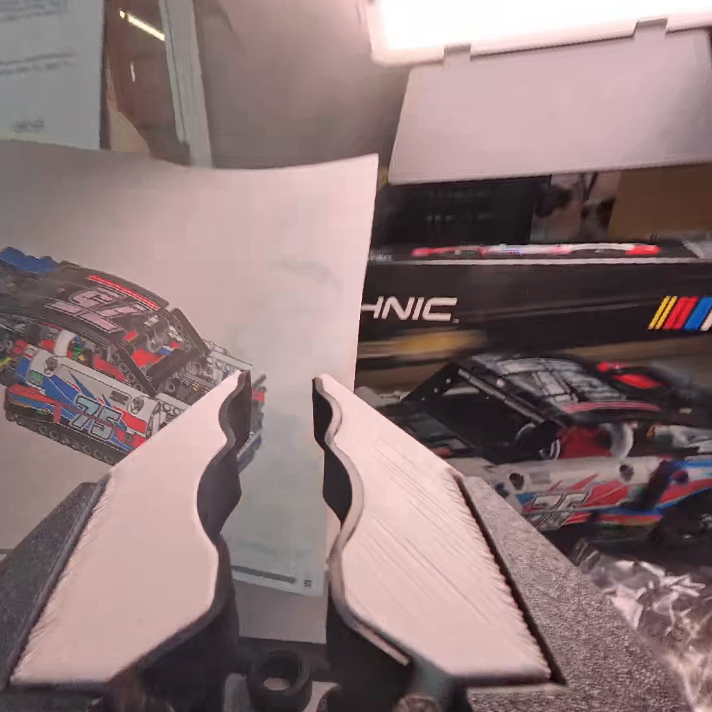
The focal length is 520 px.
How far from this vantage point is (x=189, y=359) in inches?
9.35

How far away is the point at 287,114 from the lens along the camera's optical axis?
328 mm

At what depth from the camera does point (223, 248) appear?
0.247 metres

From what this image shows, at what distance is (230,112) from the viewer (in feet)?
0.992

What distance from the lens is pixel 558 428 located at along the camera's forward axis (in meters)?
0.340

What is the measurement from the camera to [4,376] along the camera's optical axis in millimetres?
216

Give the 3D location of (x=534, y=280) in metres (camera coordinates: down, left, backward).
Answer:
(-0.038, -0.095, -0.317)

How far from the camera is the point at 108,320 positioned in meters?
0.230

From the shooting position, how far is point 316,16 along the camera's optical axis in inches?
11.94

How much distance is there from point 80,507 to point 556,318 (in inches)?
11.43

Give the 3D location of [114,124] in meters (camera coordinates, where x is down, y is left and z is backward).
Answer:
(-0.109, 0.120, -0.254)

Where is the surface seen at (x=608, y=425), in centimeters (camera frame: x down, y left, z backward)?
(4.6, -14.6, -33.2)

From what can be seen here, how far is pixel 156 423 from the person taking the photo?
0.758 ft
